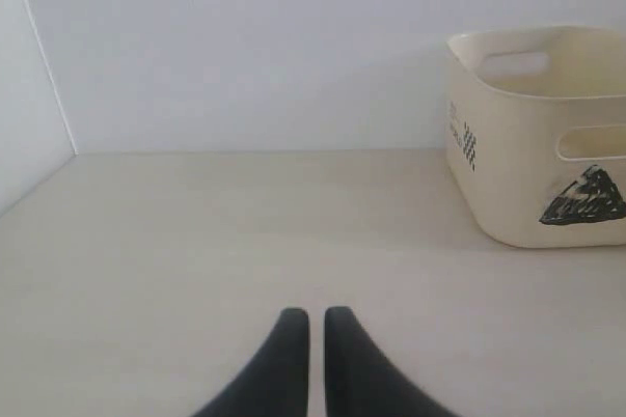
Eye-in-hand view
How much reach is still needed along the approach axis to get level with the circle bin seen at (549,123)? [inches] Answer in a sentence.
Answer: The fingertips would come level with the circle bin seen at (549,123) after a forward move of 10.9 inches.
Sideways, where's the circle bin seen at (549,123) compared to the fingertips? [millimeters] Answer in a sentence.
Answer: Taken left-right from the claw, the circle bin seen at (549,123) is located 168 millimeters to the right.
